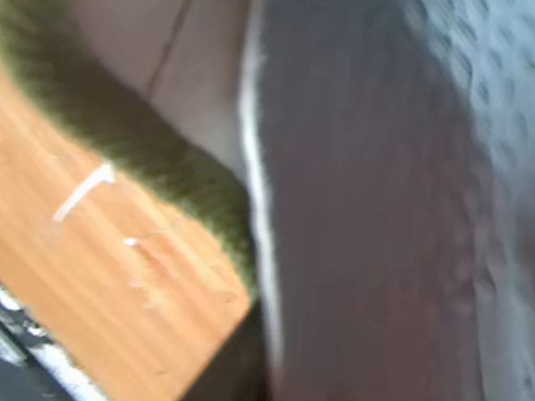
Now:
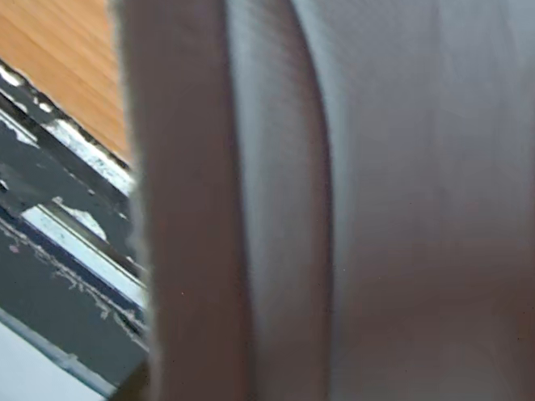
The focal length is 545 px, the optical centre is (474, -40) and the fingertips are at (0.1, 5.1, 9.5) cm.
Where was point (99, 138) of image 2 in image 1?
[82, 366]
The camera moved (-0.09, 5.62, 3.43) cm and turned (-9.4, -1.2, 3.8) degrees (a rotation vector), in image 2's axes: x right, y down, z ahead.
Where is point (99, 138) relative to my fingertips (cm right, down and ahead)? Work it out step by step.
Match in image 1: (82, 366)
Lens distortion: small, but non-square pixels can throw off triangulation
Depth by eye ≈ 18.8 cm
Right of the camera ≈ -12.9 cm
Down from the camera ≈ 5.7 cm
Offset = (right, down, depth) - fingertips = (-12.9, 5.7, 18.8) - (0.1, 5.1, 9.5) = (-13.0, 0.6, 9.3) cm
Would the fingertips close on that exact spot? no
